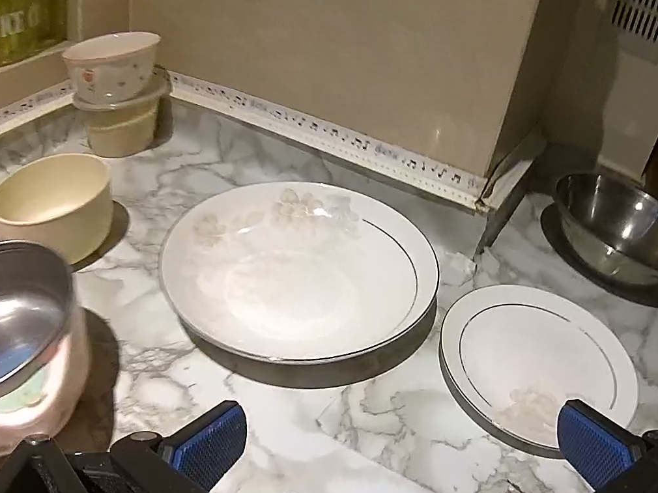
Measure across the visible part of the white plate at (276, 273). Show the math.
True size ≈ 19.8 cm
Opposite edges: (159, 272), (438, 272)
Size in pixels = 438 - 159 = 279 px
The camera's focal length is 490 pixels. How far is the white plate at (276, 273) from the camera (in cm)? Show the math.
Distance = focal length × true size / size in pixels = 490 × 19.8 / 279 = 34.8 cm
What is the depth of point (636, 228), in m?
0.510
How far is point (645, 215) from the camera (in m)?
0.509
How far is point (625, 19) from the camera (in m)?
0.465
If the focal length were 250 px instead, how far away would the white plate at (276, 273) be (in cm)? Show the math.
Distance = focal length × true size / size in pixels = 250 × 19.8 / 279 = 17.7 cm
